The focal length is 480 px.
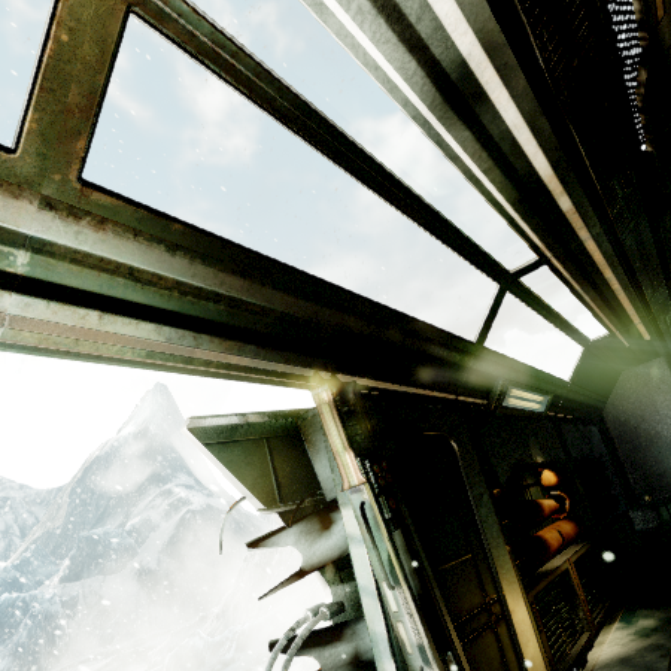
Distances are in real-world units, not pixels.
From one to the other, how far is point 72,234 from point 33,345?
44cm

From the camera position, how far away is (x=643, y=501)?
29.1ft

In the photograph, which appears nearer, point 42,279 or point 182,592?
point 42,279

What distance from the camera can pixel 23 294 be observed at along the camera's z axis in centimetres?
185

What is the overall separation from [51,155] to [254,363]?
125 cm

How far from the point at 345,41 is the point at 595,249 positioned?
320cm

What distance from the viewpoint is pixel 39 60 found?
1.69 meters

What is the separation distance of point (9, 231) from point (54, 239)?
5.0 inches

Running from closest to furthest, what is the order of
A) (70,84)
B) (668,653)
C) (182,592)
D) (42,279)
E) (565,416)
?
1. (70,84)
2. (42,279)
3. (668,653)
4. (565,416)
5. (182,592)

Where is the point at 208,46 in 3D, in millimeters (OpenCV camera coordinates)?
(-467, -1080, 2007)

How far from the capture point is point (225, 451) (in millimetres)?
3229

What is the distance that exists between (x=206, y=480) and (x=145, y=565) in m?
26.8

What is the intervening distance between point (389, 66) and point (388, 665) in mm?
3081

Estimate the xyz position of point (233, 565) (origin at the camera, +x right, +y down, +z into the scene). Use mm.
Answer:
(-9327, 21626, 43860)

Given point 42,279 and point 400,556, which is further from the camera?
point 400,556

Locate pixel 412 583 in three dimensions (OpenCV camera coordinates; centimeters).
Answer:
(45, 145, 260)

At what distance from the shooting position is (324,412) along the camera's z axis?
9.44 feet

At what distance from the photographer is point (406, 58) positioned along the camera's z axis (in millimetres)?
2195

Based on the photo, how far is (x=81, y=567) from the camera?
44.2 m

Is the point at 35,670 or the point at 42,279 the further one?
the point at 35,670

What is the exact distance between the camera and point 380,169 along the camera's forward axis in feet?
9.10

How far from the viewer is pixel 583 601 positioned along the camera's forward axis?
489 cm

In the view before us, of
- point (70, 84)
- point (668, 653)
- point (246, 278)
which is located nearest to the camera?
point (70, 84)
